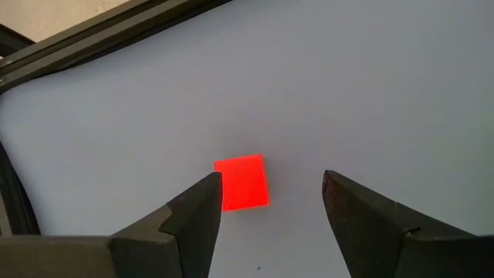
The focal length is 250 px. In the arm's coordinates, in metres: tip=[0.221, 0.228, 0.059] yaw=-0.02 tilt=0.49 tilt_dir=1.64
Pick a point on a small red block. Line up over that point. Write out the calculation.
Small red block: at (243, 183)
Where the gripper would land: (269, 182)
Gap right in the image ~ -0.015 m
Gap up in the image ~ 0.000 m
Image right, in the arm's axes = (cos(yaw), sin(yaw)) = (cos(-0.02), sin(-0.02)) = (1.000, -0.020)
Image up, in the arm's axes = (-sin(yaw), cos(yaw)) = (0.020, 1.000)
Move = gap right * image right + gap up * image up = -0.015 * (1.000, -0.020) + 0.000 * (0.020, 1.000) = (-0.015, 0.000) m
Goal = tip + move = (0.221, 0.228) + (-0.015, 0.000) = (0.206, 0.228) m
Distance to move = sqrt((-0.015)**2 + 0.000**2) = 0.015 m
Lined up to begin with (within 0.02 m)? 0.015 < 0.02, so yes
